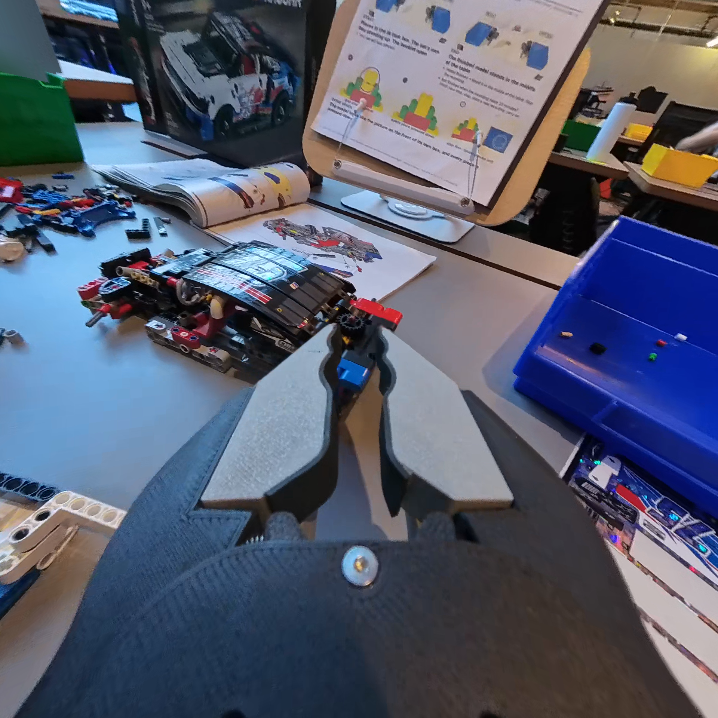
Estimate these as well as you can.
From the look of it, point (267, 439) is 77 mm from the camera.
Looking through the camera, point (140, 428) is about 186 mm away.
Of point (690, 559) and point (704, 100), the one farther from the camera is point (704, 100).
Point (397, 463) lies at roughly 71 mm from the camera.
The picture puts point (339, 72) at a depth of 428 mm.
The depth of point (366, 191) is 610 mm.
